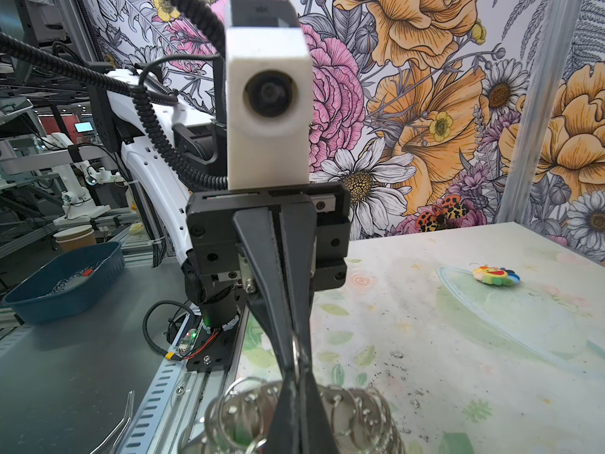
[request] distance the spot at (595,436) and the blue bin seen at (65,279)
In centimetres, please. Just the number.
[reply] 101.6
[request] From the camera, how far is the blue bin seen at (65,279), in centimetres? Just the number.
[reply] 65.0
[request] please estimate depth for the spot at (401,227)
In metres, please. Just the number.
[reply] 0.766
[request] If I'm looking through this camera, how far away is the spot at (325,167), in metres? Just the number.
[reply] 0.692
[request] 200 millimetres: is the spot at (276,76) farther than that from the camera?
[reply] No.
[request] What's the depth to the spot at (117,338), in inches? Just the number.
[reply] 18.2
